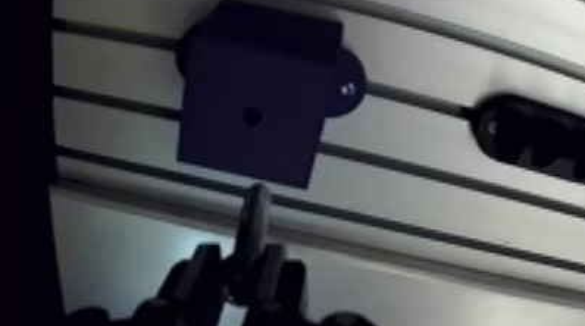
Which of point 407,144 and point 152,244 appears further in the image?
point 152,244

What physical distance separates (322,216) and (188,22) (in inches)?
6.55

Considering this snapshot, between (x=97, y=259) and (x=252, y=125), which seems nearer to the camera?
(x=252, y=125)

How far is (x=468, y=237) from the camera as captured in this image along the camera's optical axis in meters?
0.404

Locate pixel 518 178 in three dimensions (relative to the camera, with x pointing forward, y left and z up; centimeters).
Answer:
(36.8, -15.5, -0.9)

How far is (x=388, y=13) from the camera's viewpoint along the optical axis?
327 millimetres

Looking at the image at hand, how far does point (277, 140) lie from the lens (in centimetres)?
29.4

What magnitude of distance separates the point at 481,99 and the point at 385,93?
61 millimetres

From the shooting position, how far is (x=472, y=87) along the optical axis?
0.337 m

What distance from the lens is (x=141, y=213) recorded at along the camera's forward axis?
0.408m

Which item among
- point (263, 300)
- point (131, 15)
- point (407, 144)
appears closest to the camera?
point (263, 300)

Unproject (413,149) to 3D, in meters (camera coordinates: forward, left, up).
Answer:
(0.366, -0.080, 0.010)

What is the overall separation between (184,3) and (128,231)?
0.181m

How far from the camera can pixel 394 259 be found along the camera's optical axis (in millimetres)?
413

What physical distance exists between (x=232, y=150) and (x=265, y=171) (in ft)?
0.068

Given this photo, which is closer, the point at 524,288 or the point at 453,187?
the point at 453,187

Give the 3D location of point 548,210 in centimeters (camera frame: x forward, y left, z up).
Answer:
(37.7, -18.5, -3.3)

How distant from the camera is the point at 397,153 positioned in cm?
37.0

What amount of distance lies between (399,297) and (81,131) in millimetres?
271

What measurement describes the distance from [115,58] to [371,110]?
6.76 inches

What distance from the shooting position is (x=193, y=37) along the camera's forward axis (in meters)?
0.273

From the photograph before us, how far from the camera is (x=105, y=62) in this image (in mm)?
360

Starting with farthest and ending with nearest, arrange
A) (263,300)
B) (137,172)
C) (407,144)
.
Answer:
(137,172), (407,144), (263,300)
